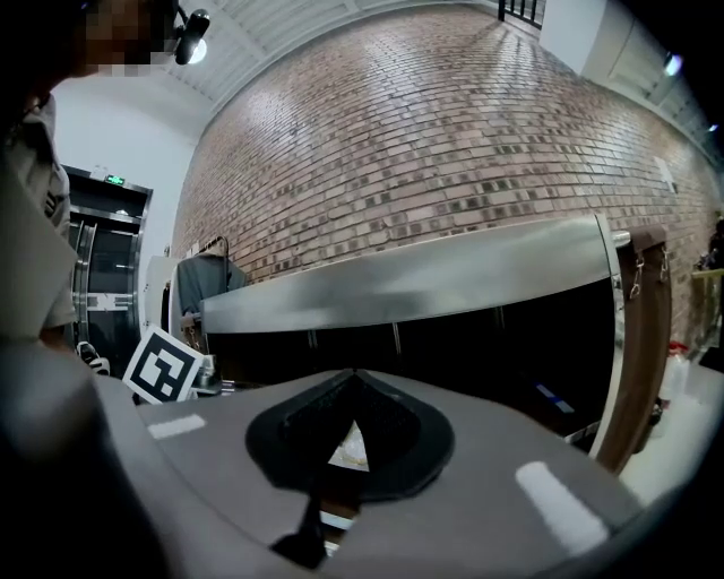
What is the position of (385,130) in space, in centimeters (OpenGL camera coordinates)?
(14.5, 83.2, -72.4)

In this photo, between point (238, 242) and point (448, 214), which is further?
point (238, 242)

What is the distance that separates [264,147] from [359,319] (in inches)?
66.27

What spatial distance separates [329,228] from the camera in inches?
31.74

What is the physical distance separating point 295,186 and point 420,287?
1.048 meters

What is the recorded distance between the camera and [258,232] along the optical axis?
3.296 ft

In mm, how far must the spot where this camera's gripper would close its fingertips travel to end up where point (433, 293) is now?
112

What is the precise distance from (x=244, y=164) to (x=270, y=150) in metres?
0.352

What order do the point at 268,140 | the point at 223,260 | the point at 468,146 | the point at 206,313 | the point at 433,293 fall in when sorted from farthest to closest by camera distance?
the point at 268,140, the point at 223,260, the point at 468,146, the point at 206,313, the point at 433,293

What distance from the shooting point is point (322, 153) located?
2.802 ft

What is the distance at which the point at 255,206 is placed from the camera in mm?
1042

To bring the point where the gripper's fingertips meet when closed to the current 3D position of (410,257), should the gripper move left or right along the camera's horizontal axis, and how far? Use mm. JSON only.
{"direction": "right", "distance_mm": 61}

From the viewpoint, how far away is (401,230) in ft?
2.242

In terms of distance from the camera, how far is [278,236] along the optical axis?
0.931 meters

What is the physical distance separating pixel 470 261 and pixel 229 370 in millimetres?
533

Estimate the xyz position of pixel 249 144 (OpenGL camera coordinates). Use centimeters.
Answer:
(-104.5, 136.5, -119.4)

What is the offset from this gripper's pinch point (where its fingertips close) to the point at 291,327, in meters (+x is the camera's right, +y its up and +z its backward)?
(-0.086, -0.005, -0.119)

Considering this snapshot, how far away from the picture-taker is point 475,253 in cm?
15.2

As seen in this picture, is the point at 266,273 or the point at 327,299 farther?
the point at 266,273

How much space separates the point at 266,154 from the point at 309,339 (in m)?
1.419

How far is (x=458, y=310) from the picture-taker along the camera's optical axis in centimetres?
15.8

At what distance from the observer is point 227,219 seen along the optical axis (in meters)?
1.180

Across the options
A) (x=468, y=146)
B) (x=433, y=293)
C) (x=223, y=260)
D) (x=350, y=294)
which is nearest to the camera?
(x=433, y=293)

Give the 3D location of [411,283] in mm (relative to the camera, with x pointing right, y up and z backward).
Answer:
(55, 3, -173)
